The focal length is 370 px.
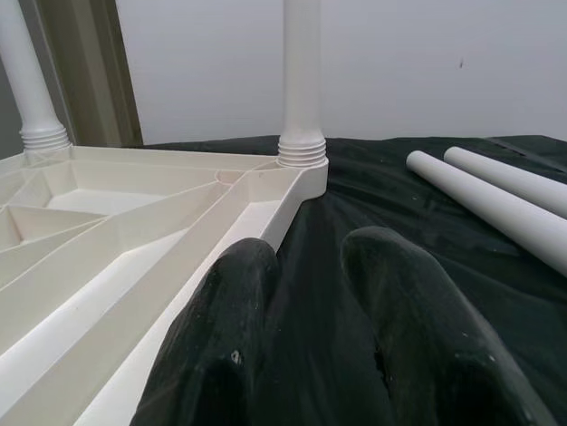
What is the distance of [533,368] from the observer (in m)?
0.168

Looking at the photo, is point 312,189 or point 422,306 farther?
point 312,189

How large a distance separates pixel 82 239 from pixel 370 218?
21.8cm

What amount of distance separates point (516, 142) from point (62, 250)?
21.80 inches

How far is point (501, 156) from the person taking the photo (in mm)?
459

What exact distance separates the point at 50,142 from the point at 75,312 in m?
0.258

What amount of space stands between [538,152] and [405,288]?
51.4 centimetres

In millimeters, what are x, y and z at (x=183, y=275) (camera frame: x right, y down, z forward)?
(-62, 39, 224)

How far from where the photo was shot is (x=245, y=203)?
32.6 centimetres

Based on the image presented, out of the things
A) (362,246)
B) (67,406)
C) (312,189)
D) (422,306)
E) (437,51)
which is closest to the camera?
(422,306)

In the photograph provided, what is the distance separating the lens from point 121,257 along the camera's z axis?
25.6 cm

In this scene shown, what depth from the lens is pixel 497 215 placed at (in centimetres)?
28.3

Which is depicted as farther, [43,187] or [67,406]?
[43,187]

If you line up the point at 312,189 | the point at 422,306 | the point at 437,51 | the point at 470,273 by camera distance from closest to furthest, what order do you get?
1. the point at 422,306
2. the point at 470,273
3. the point at 312,189
4. the point at 437,51

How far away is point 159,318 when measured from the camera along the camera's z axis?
0.201 meters

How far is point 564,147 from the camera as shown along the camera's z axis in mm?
486

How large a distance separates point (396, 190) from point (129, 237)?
0.247 metres

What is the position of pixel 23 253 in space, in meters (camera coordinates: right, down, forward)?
(-0.152, 0.024, 0.212)

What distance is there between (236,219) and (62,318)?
144mm

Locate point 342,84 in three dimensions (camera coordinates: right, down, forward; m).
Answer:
(0.095, -0.206, 0.587)

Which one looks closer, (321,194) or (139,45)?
(321,194)

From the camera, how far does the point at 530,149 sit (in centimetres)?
48.4

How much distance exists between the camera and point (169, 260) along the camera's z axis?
0.699ft
